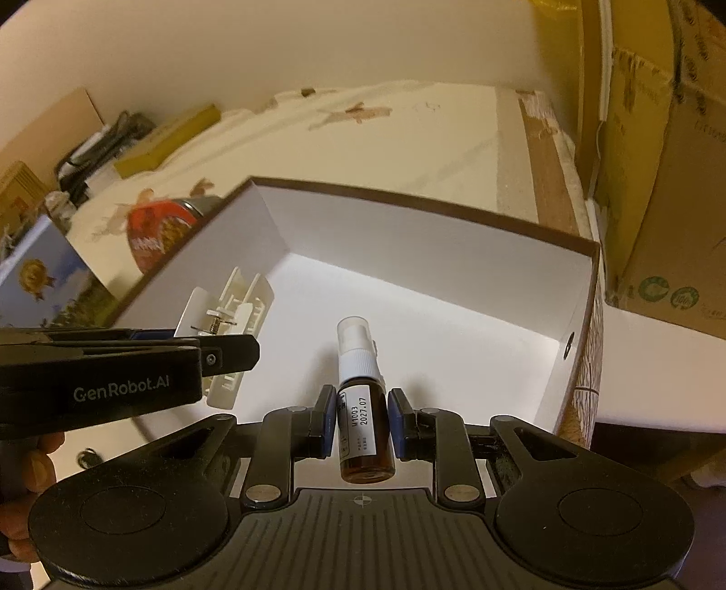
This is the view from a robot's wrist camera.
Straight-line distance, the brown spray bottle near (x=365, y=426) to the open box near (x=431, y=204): 18.0 centimetres.
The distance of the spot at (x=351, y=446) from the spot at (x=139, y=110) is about 171.5 centimetres.
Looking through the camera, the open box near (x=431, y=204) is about 24.0 centimetres away.
